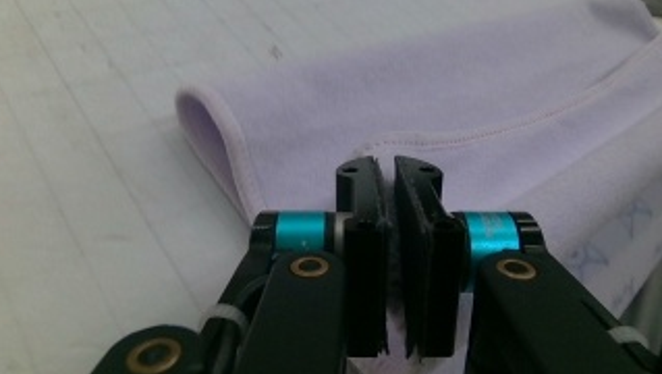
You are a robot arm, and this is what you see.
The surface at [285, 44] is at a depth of 8.8 inches.
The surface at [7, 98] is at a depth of 6.3 inches.
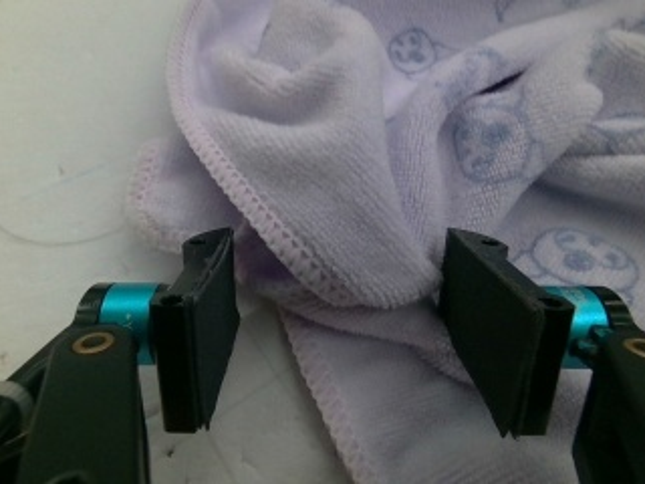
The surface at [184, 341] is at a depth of 2.6 inches.
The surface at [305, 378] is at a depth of 3.8 inches.
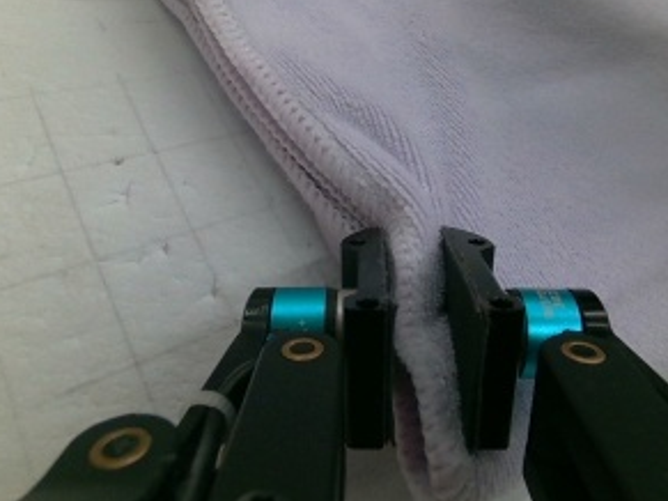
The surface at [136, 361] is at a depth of 3.8 inches.
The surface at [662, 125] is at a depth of 7.1 inches.
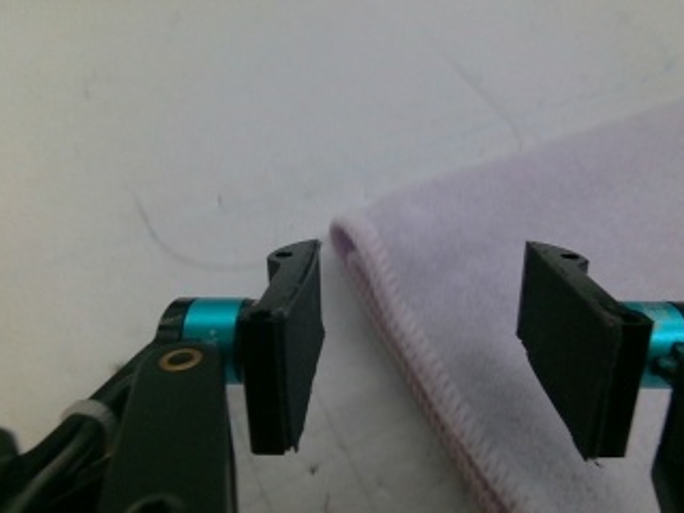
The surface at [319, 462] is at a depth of 4.2 inches.
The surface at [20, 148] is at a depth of 6.2 inches.
